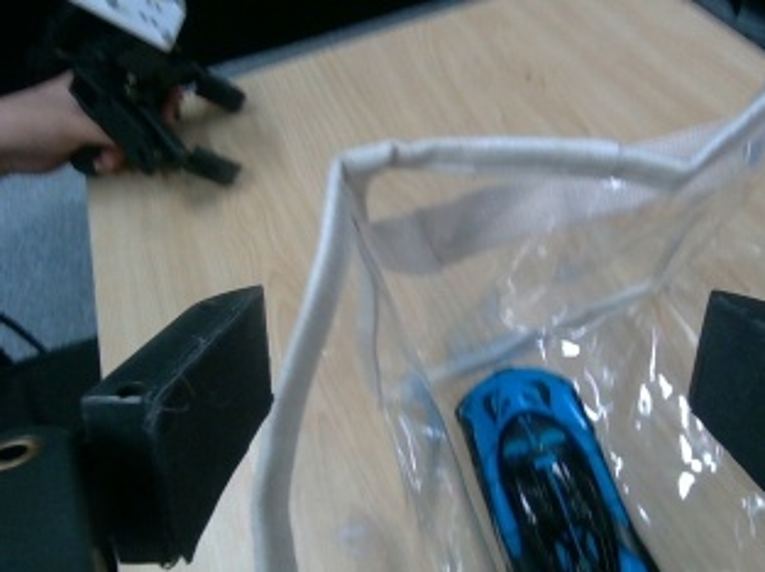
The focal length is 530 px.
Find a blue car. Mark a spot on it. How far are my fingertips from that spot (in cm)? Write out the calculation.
Where the fingertips would meet: at (468, 333), depth ≈ 11.2 cm
Blue car: at (570, 541), depth ≈ 24.9 cm
Ahead = object depth - fingertip depth = 24.9 - 11.2 = 13.7 cm
Right of the fingertips ≈ 5.9 cm
Down from the fingertips ≈ 10.8 cm
Total distance = √(ahead² + right² + down²) = √(13.7² + 5.9² + 10.8²) = 18.4 cm
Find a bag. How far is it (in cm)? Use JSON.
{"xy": [519, 250], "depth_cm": 37.8}
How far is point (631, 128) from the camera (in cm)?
43.8
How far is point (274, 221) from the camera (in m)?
0.41
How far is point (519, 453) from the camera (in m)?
0.27
